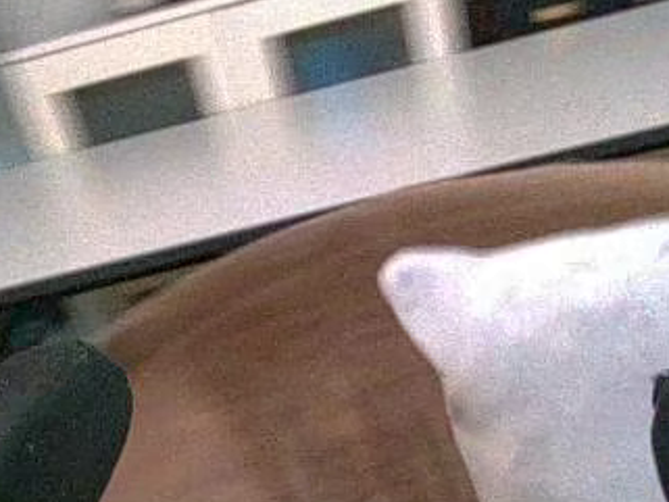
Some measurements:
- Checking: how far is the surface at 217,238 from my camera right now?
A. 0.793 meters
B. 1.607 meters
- A
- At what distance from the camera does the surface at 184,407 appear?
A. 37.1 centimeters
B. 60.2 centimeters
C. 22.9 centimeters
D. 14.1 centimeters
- B
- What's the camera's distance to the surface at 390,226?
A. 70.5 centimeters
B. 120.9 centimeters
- A
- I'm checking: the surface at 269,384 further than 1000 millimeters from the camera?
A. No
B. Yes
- A
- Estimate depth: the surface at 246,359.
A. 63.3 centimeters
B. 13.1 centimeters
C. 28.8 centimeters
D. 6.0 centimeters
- A
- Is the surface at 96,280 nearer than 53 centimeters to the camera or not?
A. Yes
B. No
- B
